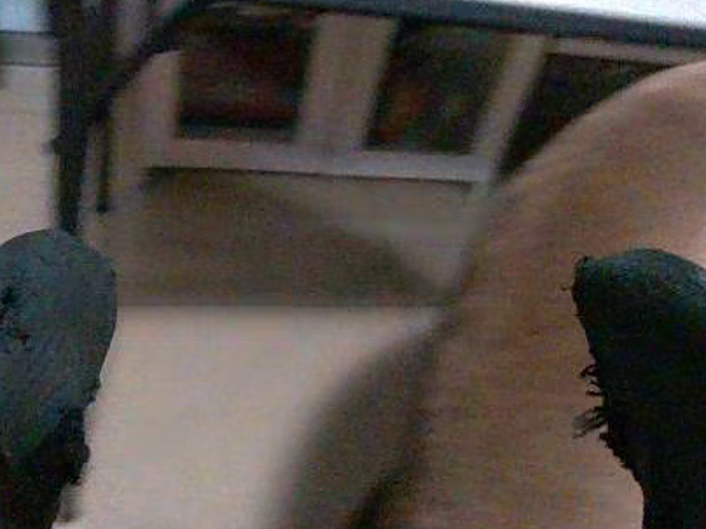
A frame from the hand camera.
Estimate the camera's range to the spot at (661, 519). (in m) 0.087 m
Can you tell how far the spot at (685, 323) is from the camera (m)? 0.083 m
For the log: distance between the spot at (654, 25) and the spot at (72, 414) (m)? 0.485 m
What's the z-distance of the spot at (7, 351) from the camera (m)? 0.069 m
What's the depth of the spot at (287, 454) in this frame (m)? 0.988 m
how far between the spot at (635, 198) and the spot at (7, 351)
(in m) 0.363 m
Does the spot at (635, 198) sit beyond the 0.2 m mark from the camera? yes
